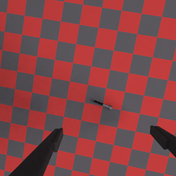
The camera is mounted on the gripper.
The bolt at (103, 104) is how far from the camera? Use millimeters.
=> 132mm.
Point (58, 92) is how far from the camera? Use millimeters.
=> 139mm.
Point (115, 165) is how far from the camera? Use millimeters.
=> 140mm.
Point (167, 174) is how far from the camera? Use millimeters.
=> 136mm.
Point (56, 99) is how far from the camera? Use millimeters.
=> 140mm.
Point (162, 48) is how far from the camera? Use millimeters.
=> 126mm.
